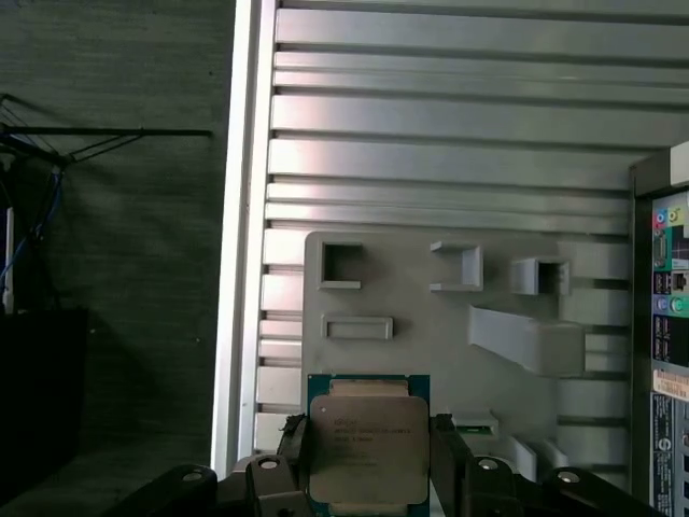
1. Find the real distance, not the image one, between pixel <450, 164> and pixel <97, 119>. Give it in m. Return JSON.
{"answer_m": 1.254}
2. What depth does the camera see the small square silver-topped cpu at <366, 442> at (m)? Return JSON.
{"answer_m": 0.152}
3. What's the camera depth reading for pixel <198, 297> (m)? Return JSON.
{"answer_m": 1.222}
4. How far is pixel <198, 297> located from the small square silver-topped cpu at <366, 442> (m)? Return JSON.
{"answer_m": 1.151}
5. In three-dimensional space, how far apart are pixel <403, 437> and pixel <181, 362> (m)? Return JSON.
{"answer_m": 1.181}
6. What's the spatial distance between pixel <460, 306> and pixel <24, 97> (m)? Return JSON.
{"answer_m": 1.484}
7. Which is farther away in this picture, pixel <460, 306> or pixel <403, 437>? Return JSON.
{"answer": "pixel <460, 306>"}
